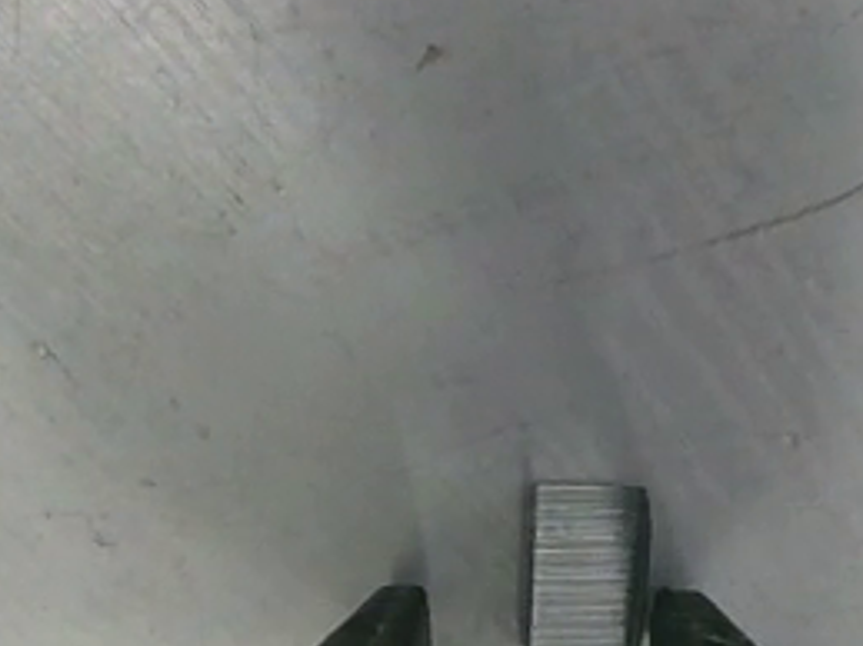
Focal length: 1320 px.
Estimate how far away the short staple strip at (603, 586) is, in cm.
14.9
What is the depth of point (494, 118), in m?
0.12
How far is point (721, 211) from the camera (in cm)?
12.4
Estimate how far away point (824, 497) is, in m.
0.14
